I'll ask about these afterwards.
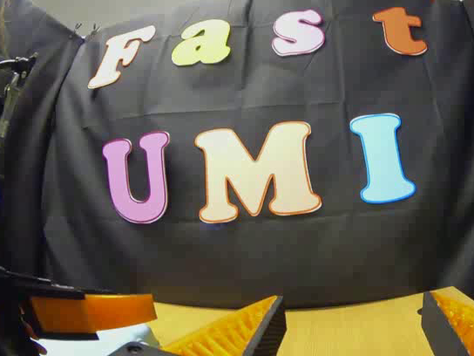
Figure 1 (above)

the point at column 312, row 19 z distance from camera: 96 centimetres
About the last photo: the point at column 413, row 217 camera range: 73 centimetres
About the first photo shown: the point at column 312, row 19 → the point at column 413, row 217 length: 95 centimetres
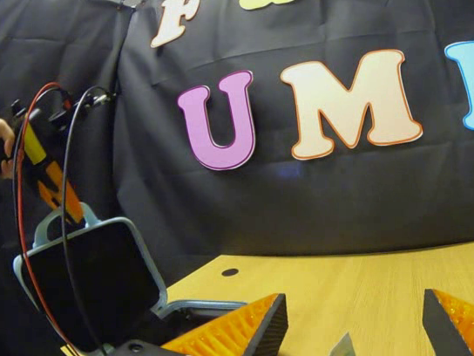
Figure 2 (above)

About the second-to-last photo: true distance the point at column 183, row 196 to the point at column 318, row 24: 89 centimetres
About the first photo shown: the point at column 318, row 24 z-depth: 95 centimetres
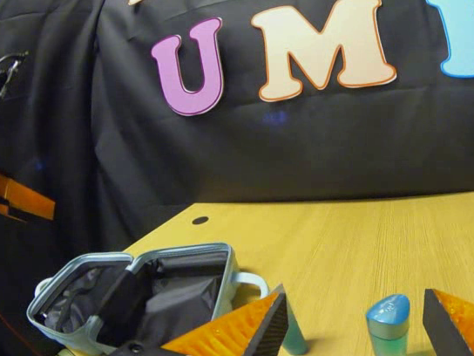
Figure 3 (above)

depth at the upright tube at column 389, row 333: 19 centimetres
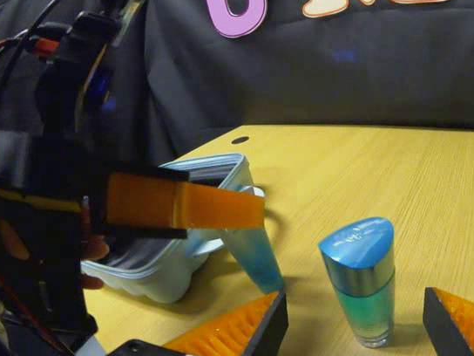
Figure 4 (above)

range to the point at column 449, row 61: 45 centimetres
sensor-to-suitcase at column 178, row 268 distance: 32 centimetres
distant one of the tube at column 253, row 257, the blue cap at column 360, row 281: The tube
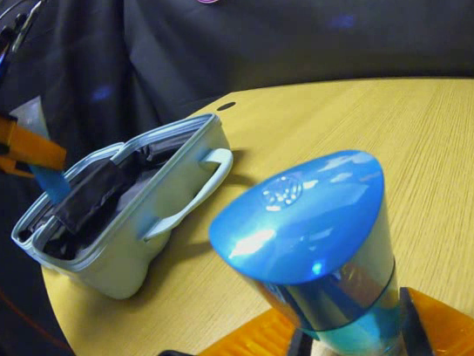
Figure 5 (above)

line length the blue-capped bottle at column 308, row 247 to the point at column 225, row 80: 91 centimetres
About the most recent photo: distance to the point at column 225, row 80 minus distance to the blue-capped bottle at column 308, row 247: 83 centimetres
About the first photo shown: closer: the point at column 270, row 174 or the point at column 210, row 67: The point at column 270, row 174
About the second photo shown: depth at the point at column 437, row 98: 60 centimetres
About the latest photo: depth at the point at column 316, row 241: 6 centimetres
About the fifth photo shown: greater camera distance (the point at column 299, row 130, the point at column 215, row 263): The point at column 299, row 130
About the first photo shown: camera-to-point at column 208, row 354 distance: 10 centimetres
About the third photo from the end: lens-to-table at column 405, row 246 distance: 48 centimetres
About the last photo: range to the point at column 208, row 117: 43 centimetres
